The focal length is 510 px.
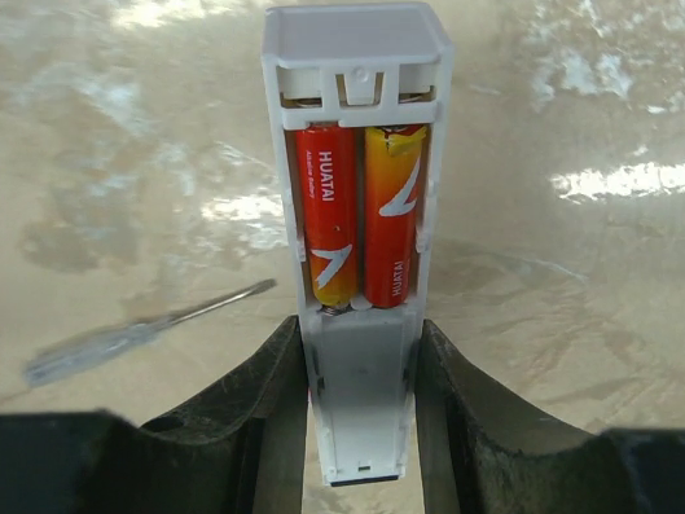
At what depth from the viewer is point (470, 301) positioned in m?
0.190

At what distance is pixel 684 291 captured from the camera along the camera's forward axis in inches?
6.70

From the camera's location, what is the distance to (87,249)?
0.221 m

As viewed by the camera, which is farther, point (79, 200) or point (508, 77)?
point (79, 200)

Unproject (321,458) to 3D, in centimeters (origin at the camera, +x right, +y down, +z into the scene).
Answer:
(-0.6, 6.3, 15.7)

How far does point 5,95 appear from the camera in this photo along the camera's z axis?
0.201 m

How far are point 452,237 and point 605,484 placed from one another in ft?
0.491

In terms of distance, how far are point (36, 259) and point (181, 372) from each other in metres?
0.080

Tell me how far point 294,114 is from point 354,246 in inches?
1.21

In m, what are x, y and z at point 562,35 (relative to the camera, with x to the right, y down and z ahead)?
(0.066, -0.066, 0.149)

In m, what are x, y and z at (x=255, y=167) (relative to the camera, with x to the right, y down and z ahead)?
(-0.031, -0.033, 0.189)

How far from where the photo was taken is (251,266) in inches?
8.11

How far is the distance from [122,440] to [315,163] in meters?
0.057

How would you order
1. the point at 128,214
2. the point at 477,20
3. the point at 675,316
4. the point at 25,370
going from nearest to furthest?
the point at 477,20 → the point at 675,316 → the point at 128,214 → the point at 25,370

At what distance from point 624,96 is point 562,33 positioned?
2.7cm

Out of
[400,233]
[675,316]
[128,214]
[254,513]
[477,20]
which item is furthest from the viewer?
[128,214]

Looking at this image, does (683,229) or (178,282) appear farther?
(178,282)

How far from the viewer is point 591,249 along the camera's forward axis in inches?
6.77

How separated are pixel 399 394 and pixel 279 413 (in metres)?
0.053

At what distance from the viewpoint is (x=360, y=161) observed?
0.094m

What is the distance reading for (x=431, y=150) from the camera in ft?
0.296

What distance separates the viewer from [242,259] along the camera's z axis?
20.6cm
